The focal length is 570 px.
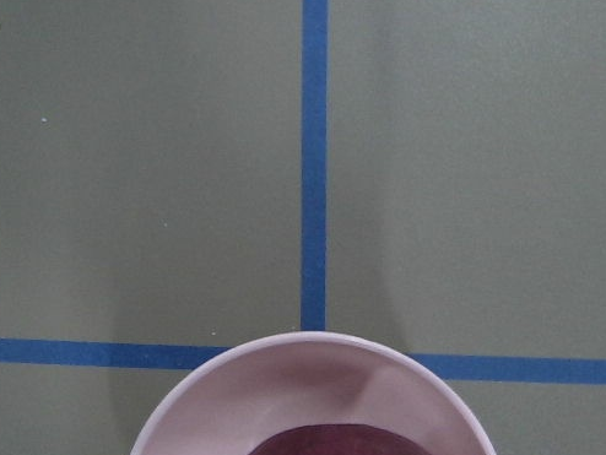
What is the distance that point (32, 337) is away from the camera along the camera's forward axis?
0.23 meters

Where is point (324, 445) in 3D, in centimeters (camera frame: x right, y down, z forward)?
(0.7, 6.7, 17.3)

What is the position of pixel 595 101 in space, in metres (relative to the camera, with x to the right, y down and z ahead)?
(0.115, -0.050, 0.226)

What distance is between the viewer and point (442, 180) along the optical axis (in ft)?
0.75

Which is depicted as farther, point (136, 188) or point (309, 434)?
point (136, 188)

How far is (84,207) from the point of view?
233 mm

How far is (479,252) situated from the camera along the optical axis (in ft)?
0.74

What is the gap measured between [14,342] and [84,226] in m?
0.06

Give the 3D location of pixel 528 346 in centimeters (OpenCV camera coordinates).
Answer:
(8.9, 4.7, 22.6)

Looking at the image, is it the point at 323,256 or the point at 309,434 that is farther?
the point at 323,256

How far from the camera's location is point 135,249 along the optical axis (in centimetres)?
23.2

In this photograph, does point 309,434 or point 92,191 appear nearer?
point 309,434

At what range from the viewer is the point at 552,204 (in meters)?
0.23

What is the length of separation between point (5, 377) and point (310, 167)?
0.15 m

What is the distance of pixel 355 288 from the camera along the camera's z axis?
230mm

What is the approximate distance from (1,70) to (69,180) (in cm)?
5.3

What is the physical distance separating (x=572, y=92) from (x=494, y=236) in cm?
6.4

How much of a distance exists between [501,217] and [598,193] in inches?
1.53

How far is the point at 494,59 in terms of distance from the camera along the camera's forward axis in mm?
227

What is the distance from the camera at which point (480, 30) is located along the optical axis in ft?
0.74

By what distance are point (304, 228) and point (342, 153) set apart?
34mm
